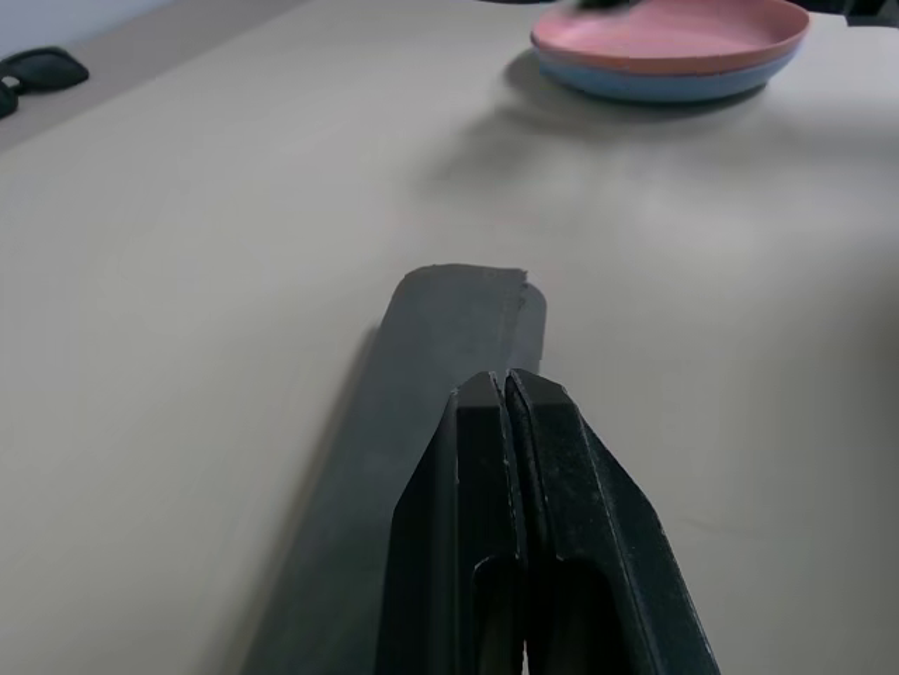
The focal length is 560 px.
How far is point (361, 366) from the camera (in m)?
0.22
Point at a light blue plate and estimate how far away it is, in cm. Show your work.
Location: (604, 83)
Opposite edges: (546, 75), (771, 76)
Apparent size = √((771 − 546)² + (76 − 75)²) = 225 px
Actual size ≈ 14.5 cm
Depth = focal length × actual size / apparent size = 560 × 14.5 / 225 = 36.1 cm
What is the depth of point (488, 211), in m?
0.29
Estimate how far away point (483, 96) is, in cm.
39.6
